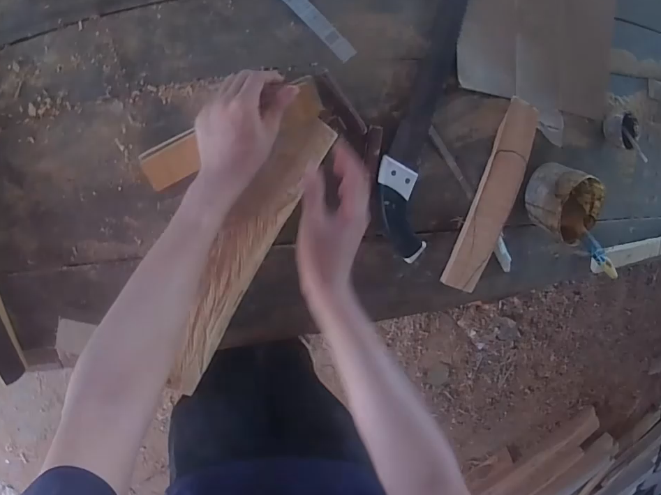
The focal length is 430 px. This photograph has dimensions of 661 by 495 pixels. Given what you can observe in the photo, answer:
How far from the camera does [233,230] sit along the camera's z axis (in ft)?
1.81

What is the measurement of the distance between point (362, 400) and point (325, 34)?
48.3cm

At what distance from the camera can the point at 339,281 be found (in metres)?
0.45

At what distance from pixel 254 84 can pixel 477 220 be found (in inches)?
16.79

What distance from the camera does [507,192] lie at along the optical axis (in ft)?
2.21

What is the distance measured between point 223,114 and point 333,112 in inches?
8.15

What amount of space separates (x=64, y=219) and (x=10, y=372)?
10.82 inches

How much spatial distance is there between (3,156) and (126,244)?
0.24 meters

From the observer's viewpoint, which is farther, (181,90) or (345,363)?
(181,90)

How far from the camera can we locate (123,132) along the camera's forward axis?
1.763ft

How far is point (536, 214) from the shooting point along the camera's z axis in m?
0.69

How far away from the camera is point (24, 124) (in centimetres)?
49.2

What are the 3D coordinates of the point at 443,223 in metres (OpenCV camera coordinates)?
(0.187, -0.040, 0.694)

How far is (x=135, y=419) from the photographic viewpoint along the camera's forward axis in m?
0.32

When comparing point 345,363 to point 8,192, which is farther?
point 8,192

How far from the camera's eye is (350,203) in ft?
1.54

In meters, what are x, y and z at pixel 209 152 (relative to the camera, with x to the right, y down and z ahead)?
(-0.127, -0.103, 0.440)

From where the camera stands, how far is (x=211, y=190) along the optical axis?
0.42m

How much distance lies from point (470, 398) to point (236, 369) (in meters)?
1.36

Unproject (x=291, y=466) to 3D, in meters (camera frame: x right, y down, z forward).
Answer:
(-0.044, 0.290, 0.517)

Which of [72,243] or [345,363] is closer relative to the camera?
[345,363]
